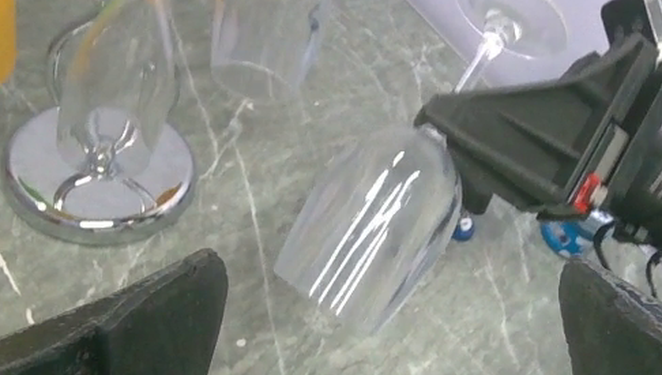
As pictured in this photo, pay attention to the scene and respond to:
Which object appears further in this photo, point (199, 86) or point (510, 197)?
point (199, 86)

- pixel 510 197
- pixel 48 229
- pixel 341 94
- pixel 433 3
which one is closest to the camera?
pixel 510 197

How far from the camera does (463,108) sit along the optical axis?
28.2cm

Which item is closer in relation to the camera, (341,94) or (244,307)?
(244,307)

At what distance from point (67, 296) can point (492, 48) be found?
13.78 inches

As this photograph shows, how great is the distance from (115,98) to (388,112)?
402 mm

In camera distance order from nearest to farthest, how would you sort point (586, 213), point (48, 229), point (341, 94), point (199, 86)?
point (586, 213) < point (48, 229) < point (199, 86) < point (341, 94)

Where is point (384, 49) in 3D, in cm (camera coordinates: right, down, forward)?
(7.3, -18.3, 78.1)

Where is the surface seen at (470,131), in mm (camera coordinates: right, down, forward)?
(68, -27, 281)

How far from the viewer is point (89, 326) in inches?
3.95

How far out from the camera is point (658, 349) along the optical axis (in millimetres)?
82

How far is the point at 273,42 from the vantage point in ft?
1.24

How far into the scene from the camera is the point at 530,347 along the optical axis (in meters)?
0.54

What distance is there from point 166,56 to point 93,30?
1.43 inches

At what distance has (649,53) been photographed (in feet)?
0.92

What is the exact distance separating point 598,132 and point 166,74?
0.23 metres

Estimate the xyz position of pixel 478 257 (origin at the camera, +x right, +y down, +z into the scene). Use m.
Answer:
(0.154, 0.072, 0.594)

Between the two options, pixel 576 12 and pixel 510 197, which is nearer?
pixel 510 197

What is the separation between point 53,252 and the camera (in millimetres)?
475

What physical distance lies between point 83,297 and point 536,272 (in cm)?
42.4

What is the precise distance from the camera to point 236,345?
18.35 inches

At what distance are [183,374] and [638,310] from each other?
0.09 m

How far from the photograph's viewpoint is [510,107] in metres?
0.28
